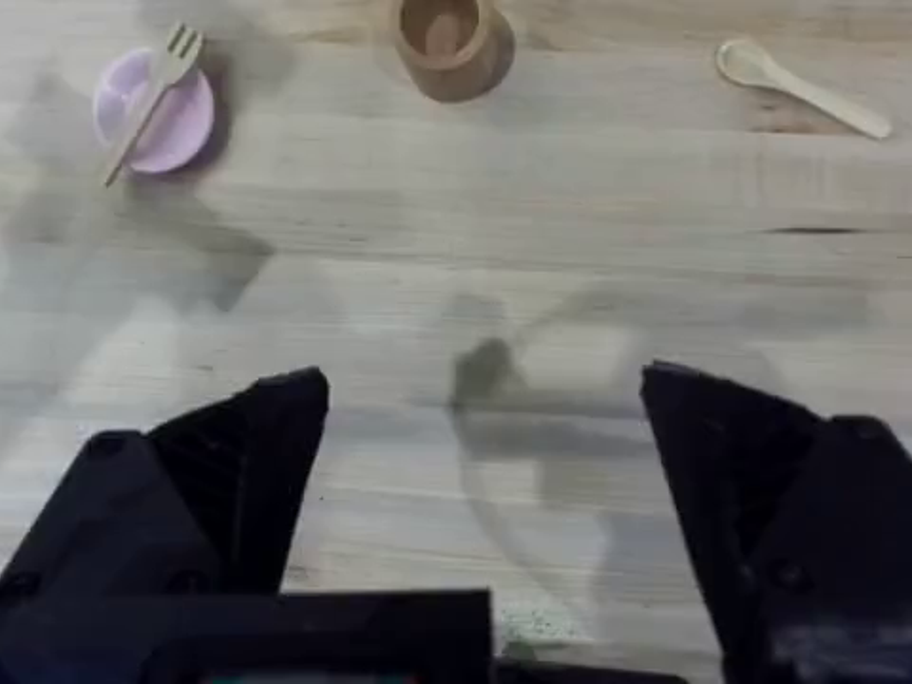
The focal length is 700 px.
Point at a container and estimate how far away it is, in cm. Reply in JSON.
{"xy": [447, 42], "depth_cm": 41.0}
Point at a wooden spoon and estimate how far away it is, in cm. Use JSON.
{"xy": [802, 90], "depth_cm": 41.3}
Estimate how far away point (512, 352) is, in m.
0.43
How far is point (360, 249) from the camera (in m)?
0.44
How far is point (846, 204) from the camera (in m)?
0.42
